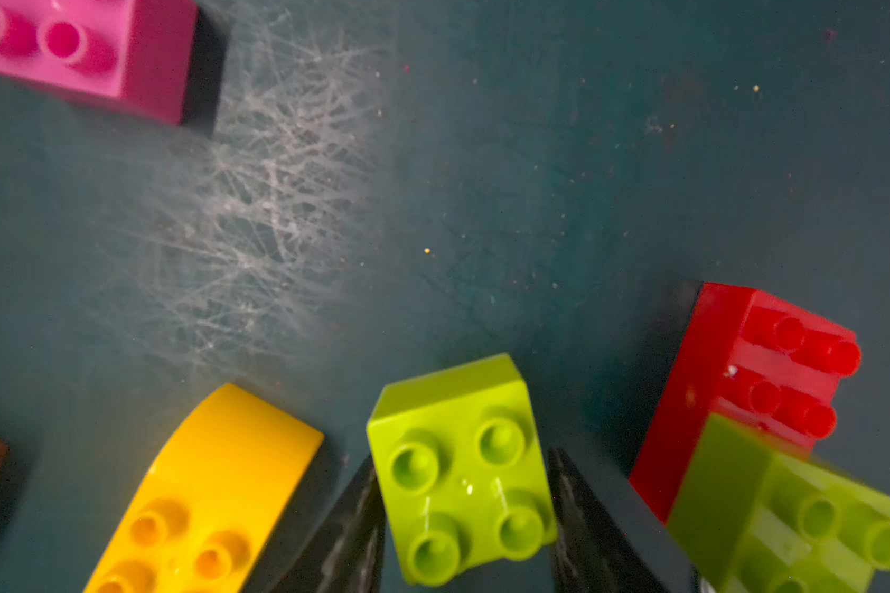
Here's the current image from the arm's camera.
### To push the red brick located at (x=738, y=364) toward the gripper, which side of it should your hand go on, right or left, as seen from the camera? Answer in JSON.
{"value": "right"}

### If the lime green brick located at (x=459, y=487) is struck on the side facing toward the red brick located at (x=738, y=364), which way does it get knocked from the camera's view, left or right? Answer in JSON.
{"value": "left"}

